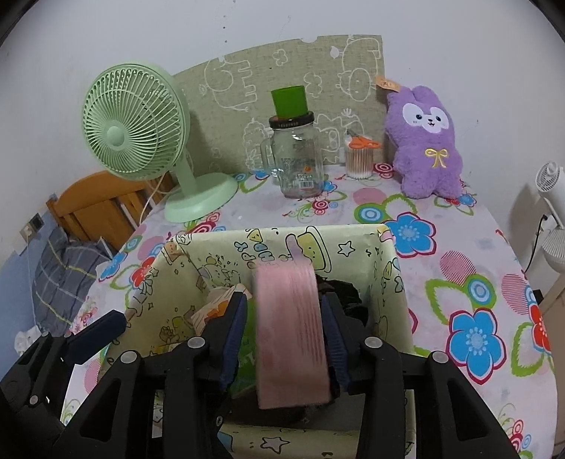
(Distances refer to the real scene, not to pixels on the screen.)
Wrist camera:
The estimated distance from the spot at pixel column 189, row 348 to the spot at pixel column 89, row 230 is 44.2 inches.
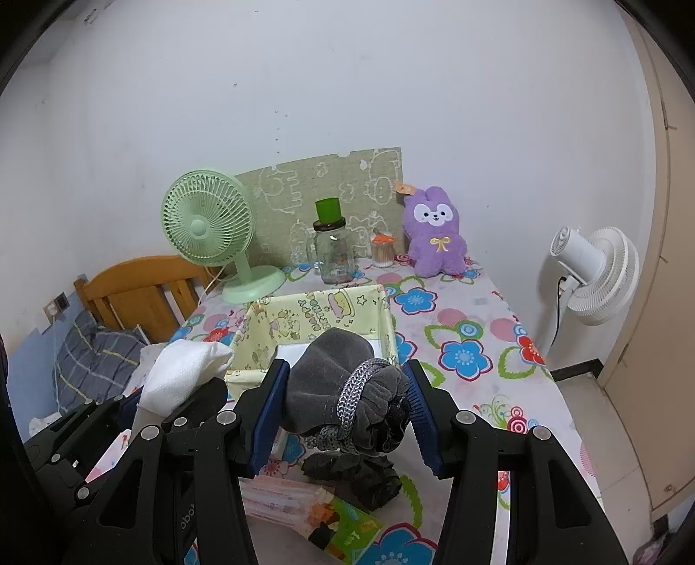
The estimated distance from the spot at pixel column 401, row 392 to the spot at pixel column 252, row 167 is 27.0 inches.
